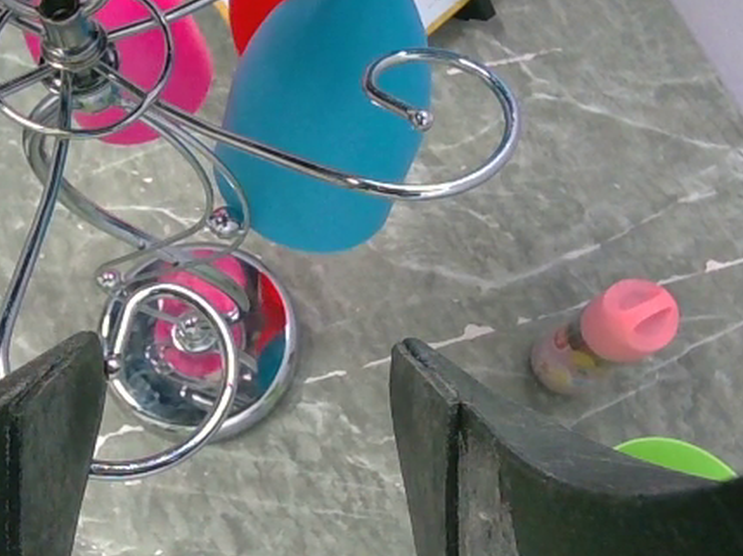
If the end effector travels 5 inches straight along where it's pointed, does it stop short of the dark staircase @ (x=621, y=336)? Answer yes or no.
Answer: I can't find the dark staircase in this picture.
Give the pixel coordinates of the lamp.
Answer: I can't tell, because I don't see any lamp.
